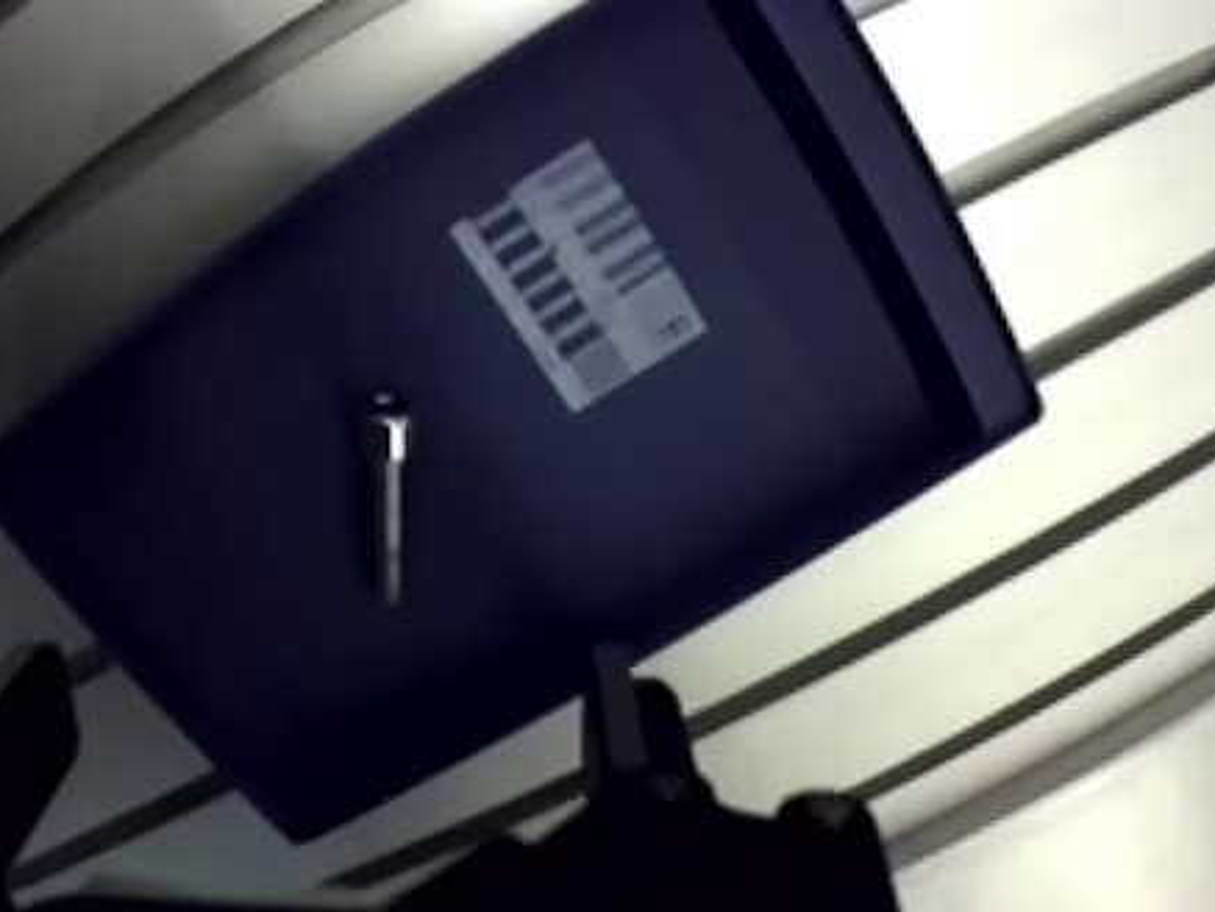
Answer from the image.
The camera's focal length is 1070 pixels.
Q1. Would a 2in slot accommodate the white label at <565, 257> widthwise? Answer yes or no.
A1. Yes.

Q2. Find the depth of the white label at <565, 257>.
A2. 8.8in or so.

